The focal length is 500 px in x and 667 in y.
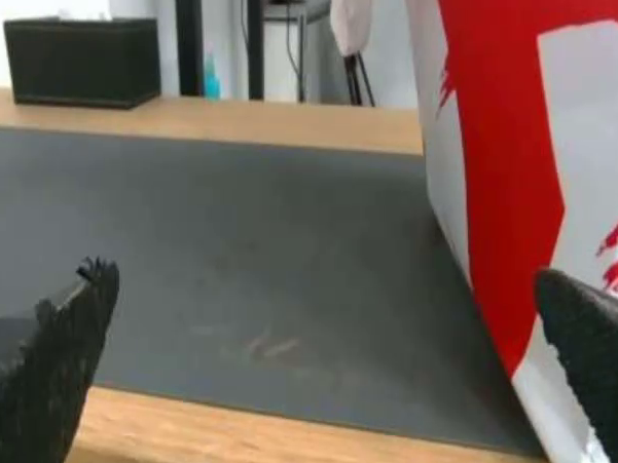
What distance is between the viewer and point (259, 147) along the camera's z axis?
1.975 ft

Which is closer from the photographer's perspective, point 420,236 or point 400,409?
point 400,409

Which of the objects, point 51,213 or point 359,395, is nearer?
point 359,395

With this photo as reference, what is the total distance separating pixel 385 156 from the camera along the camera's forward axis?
0.581 metres

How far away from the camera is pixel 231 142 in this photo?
0.615 m

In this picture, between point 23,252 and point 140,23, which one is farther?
point 140,23

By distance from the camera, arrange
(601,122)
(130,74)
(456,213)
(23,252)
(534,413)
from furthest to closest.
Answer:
(130,74) > (23,252) > (456,213) > (534,413) > (601,122)

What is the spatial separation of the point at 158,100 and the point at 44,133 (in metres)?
0.238

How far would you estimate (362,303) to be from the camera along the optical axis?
0.326m

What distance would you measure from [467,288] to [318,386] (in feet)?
0.445

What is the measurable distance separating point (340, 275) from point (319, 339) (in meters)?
0.067

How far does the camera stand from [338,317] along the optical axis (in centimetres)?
31.2

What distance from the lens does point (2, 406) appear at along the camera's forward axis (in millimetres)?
76

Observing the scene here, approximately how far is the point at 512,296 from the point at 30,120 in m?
0.702

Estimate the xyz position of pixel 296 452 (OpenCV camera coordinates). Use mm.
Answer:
(-6, 78, 231)

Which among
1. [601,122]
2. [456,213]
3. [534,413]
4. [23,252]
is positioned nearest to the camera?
[601,122]

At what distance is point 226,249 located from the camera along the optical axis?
37.9 cm

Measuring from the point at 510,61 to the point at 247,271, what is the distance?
8.04 inches

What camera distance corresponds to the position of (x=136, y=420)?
238 millimetres

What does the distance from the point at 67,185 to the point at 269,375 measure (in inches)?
12.54

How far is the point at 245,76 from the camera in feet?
5.354

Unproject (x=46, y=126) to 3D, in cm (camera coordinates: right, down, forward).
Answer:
(-36.1, -10.8, 67.8)

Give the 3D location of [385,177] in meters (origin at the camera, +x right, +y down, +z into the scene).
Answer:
(0.078, -0.042, 0.526)
